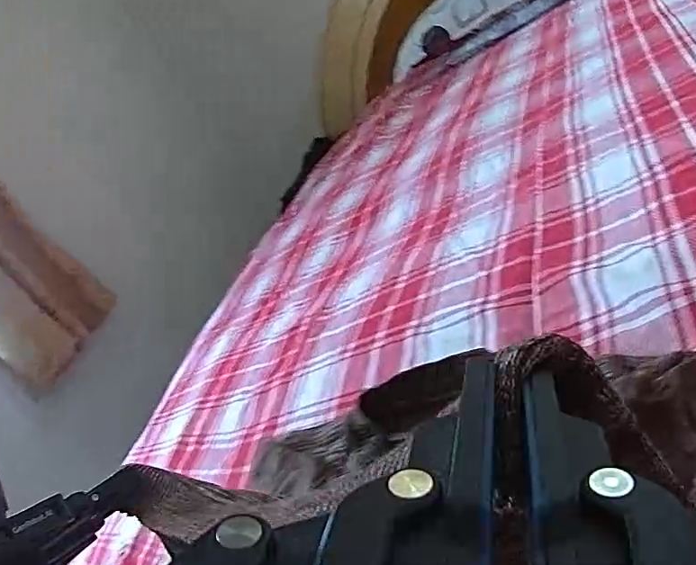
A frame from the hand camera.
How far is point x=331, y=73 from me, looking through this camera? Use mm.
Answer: ~1828 mm.
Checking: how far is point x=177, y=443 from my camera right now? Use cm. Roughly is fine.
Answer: ~71 cm.
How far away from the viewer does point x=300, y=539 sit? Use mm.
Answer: ~80 mm.
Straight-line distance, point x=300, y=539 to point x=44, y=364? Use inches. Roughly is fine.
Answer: ~62 in.
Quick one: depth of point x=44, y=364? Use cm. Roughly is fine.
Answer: ~139 cm.
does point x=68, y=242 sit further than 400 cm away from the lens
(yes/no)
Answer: No.
